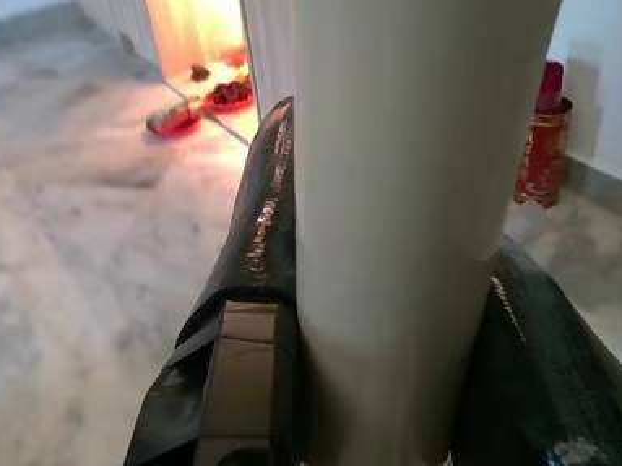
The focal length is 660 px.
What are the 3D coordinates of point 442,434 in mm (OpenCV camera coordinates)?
(16, 24, 81)

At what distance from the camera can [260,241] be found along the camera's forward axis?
0.08 m

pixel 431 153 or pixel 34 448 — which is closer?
pixel 431 153

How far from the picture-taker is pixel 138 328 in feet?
3.92

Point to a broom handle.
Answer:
(384, 142)

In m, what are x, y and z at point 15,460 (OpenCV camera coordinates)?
(-0.442, 0.339, 1.008)

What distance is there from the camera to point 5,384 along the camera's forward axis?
1.13 meters

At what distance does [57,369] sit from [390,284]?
118.5cm

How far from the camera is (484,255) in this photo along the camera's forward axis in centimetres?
6.4

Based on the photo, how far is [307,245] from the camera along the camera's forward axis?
0.07 meters

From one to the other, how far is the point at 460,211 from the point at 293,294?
22mm

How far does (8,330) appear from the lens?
1.23m

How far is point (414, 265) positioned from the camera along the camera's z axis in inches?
2.40

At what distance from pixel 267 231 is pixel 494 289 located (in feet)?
0.09

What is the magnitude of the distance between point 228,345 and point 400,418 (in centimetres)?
2.3

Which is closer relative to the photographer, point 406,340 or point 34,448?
point 406,340

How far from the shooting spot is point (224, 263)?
0.08 m
